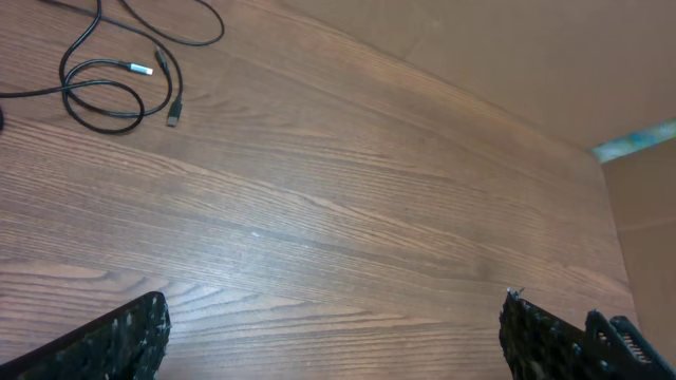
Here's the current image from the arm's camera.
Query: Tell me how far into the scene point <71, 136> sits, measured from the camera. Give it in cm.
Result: Maybe 43.0cm.
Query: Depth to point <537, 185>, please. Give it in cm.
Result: Somewhere near 85.1cm.
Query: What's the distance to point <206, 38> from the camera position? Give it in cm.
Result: 56.1cm.
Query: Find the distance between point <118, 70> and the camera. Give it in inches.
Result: Around 19.0in.
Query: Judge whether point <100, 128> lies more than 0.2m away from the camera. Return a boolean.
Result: True
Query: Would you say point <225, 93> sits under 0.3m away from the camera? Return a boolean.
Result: False
